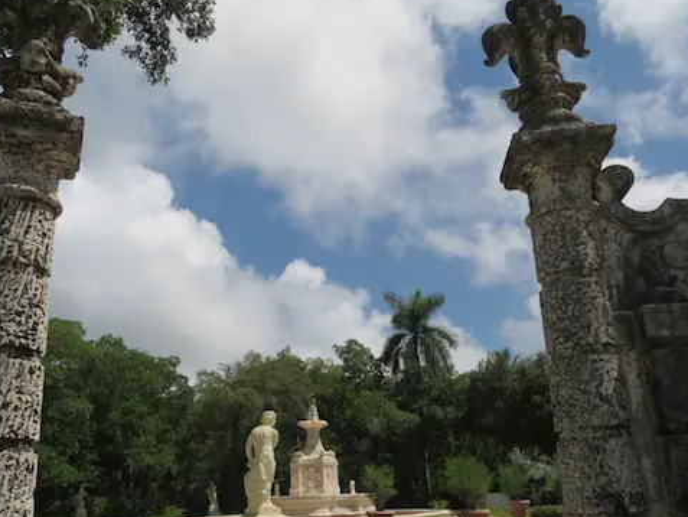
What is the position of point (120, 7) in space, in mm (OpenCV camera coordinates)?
(-2900, -3234, 8695)

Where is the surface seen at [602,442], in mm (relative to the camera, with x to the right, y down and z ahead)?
(1513, 1083, 3967)

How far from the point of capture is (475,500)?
22.1 meters

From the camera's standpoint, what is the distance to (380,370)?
3998 cm

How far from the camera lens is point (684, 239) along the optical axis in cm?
433

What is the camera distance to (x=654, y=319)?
4099 millimetres

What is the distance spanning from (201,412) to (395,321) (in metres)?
12.3

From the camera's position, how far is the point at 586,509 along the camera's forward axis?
12.7 feet

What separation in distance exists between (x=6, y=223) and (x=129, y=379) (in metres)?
35.2

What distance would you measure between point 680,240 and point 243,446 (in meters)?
30.9

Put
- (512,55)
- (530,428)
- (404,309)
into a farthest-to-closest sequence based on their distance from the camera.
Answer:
(404,309), (530,428), (512,55)

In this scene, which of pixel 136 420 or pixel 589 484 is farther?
pixel 136 420

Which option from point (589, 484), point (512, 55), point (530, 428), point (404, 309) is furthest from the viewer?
point (404, 309)

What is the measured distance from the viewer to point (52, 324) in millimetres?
35753

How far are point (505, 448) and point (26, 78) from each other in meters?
33.5

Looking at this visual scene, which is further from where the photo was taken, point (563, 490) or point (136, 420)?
point (136, 420)

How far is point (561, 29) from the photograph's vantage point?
4.97 m

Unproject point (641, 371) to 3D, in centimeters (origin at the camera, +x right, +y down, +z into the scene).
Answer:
(179, 69, 410)

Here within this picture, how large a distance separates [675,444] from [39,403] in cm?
371

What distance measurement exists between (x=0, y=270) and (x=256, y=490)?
960 cm

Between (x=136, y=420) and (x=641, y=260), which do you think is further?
(x=136, y=420)

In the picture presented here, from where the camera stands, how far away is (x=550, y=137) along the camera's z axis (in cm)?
447

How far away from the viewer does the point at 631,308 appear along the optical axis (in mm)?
4279
